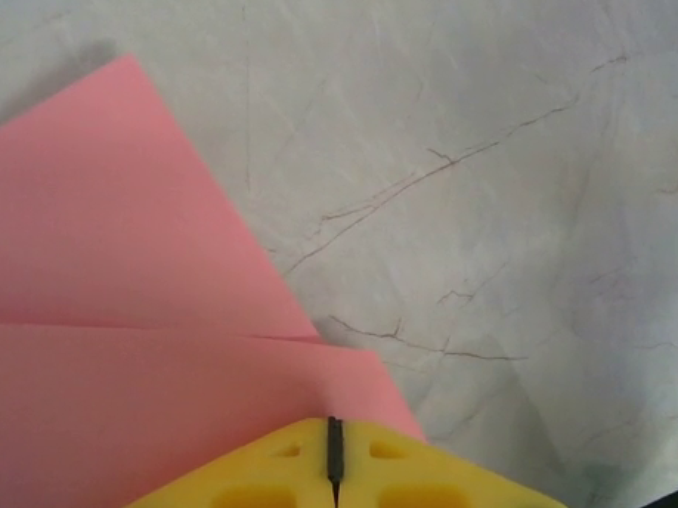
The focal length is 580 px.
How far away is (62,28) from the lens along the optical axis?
0.074m

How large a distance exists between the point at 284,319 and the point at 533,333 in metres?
0.074

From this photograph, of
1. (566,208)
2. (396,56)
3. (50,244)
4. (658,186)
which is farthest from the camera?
(658,186)

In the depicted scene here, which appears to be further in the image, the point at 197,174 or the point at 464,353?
the point at 464,353

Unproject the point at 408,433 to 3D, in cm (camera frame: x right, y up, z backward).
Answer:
(1.3, -3.4, -11.1)

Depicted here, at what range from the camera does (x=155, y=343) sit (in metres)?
0.080

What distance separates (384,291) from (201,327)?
0.038 meters

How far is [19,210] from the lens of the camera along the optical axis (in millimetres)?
70

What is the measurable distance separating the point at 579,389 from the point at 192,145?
12.1 cm

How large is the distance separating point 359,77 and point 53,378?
0.072m

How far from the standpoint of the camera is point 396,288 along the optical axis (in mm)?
112

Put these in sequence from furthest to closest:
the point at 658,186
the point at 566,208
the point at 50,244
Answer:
1. the point at 658,186
2. the point at 566,208
3. the point at 50,244

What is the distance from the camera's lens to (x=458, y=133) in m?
0.126

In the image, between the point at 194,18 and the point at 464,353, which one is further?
the point at 464,353

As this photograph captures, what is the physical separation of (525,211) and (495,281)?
0.021 m

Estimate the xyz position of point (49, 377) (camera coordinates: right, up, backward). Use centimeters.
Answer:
(-3.6, -1.5, -7.1)

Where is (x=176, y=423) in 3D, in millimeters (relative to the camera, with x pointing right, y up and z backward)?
(-23, -23, -81)

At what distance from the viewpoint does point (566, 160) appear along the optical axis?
155 mm

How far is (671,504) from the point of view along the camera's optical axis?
4.84 inches

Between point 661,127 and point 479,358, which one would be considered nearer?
point 479,358

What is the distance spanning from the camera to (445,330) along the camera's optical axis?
4.75 inches

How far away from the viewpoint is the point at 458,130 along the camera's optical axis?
4.96 inches
